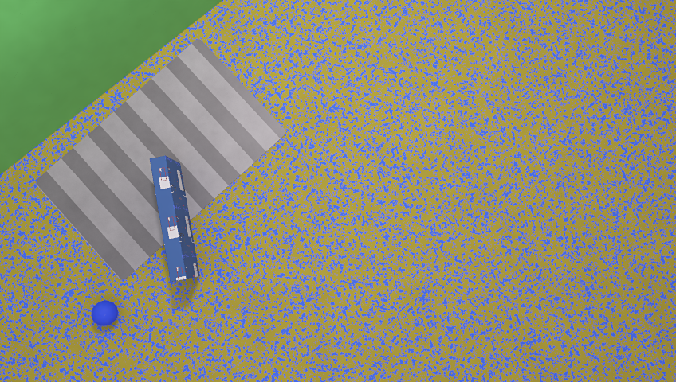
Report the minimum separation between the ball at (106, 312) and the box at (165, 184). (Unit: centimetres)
11.3 centimeters
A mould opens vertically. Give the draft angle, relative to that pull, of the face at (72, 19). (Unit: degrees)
0°
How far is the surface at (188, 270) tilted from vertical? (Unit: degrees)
1°
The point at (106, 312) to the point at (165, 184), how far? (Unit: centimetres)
22.6 centimeters
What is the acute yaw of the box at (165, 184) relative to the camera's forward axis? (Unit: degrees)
11°
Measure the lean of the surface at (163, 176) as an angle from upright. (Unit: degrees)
90°
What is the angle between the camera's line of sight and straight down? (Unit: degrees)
5°
